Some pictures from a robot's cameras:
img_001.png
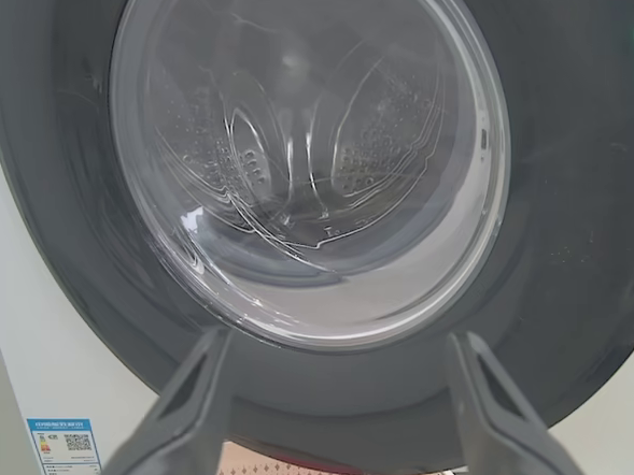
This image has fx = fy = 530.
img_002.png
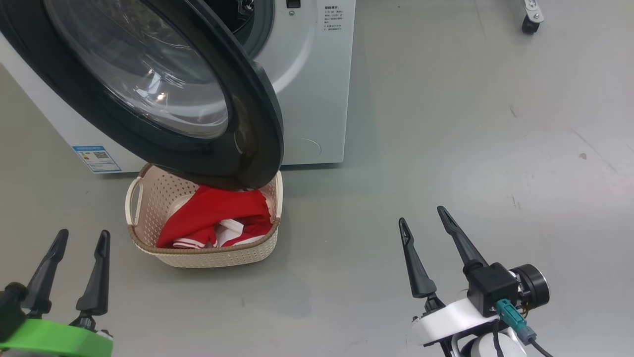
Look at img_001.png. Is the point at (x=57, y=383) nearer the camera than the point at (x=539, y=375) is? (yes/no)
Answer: no
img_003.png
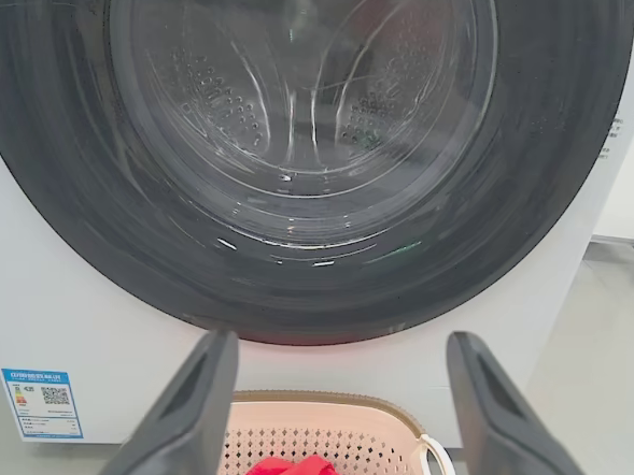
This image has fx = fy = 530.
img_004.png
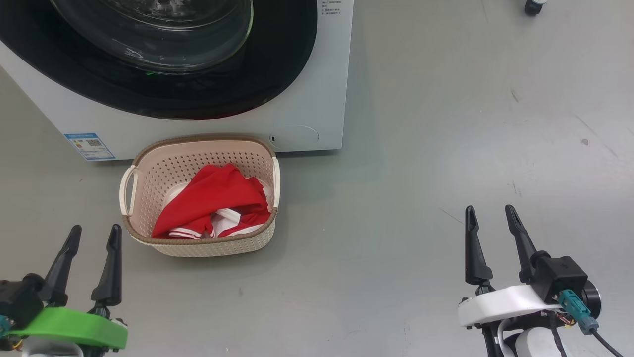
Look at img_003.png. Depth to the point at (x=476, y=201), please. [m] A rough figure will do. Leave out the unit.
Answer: 0.44
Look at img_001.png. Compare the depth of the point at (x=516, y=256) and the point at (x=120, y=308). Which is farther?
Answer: point at (x=120, y=308)
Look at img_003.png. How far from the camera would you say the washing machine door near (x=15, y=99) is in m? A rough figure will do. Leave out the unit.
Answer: 0.39
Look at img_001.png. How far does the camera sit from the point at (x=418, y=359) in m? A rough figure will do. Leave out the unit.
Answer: 0.35
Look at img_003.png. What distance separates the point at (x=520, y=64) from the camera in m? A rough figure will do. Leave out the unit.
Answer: 0.39
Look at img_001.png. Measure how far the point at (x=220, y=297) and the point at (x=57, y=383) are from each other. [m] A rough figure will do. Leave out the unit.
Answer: 0.21
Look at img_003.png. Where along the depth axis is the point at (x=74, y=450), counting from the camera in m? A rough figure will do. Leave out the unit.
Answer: 0.61
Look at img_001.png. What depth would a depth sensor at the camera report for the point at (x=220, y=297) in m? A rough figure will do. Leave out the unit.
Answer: 0.47
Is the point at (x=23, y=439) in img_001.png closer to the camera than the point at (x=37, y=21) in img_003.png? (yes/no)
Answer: no
